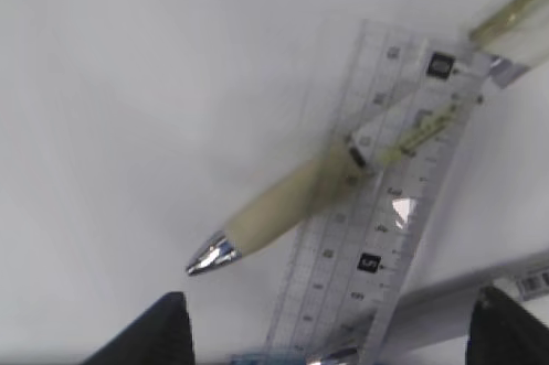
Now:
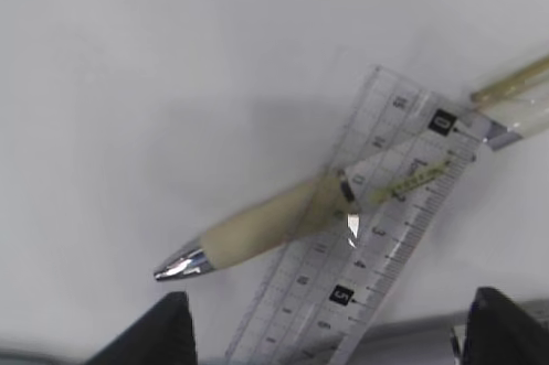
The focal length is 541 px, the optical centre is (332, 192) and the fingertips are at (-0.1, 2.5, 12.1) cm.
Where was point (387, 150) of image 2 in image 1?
[389, 106]
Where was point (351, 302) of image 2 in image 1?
[380, 269]
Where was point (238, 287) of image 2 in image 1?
[268, 269]
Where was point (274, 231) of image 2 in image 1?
[291, 207]
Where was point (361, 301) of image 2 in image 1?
[390, 266]
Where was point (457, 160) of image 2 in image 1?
[463, 104]
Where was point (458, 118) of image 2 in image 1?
[457, 59]
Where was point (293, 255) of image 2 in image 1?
[314, 230]
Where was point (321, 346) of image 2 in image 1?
[359, 318]
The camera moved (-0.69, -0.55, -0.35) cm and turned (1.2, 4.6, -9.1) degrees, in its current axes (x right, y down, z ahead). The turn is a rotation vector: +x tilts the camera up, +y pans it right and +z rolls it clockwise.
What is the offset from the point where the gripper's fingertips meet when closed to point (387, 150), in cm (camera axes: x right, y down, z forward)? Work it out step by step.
Same point in image 1: (389, 106)
Lens distortion: small
With the camera's turn undone = (389, 106) rotated by (-1.2, -4.6, 9.1) degrees = (357, 125)
Disparity in x = 357 − 387 = -30 px
Pixels from centre = 357 − 332 = 25 px
Depth = (focal length × move right − pixels from centre × move ahead) ÷ disparity = (541 × (-0.69) − 25 × (-0.35)) ÷ (-30) = (-373.29 − (-8.75)) ÷ (-30) = -364.54 ÷ (-30) = 12.2 cm
Right of the camera = (x − centre x) × depth ÷ focal length = (387 − 332) × 12.2 ÷ 541 = 1.2 cm
Down from the camera = (y − centre y) × depth ÷ focal length = (150 − 192) × 12.2 ÷ 541 = -0.9 cm
From the fingertips = (right, down, depth) − fingertips = (1.2, -0.9, 12.2) − (-0.1, 2.5, 12.1) = (1.3, -3.4, 0.1) cm
If I closed now, would that point be between the fingertips? no
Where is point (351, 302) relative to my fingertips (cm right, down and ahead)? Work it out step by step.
Same point in image 1: (380, 269)
Lens distortion: small
With the camera's turn undone = (380, 269) rotated by (-1.2, -4.6, 9.1) degrees = (323, 284)
Disparity in x = 323 − 351 = -28 px
Pixels from centre = 323 − 332 = -9 px
Depth = (focal length × move right − pixels from centre × move ahead) ÷ disparity = (541 × (-0.69) − (-9) × (-0.35)) ÷ (-28) = (-373.29 − 3.15) ÷ (-28) = -376.44 ÷ (-28) = 13.4 cm
Right of the camera = (x − centre x) × depth ÷ focal length = (351 − 332) × 13.4 ÷ 541 = 0.5 cm
Down from the camera = (y − centre y) × depth ÷ focal length = (302 − 192) × 13.4 ÷ 541 = 2.7 cm
From the fingertips = (right, down, depth) − fingertips = (0.5, 2.7, 13.4) − (-0.1, 2.5, 12.1) = (0.6, 0.2, 1.3) cm
If I closed now, would that point be between the fingertips? maybe
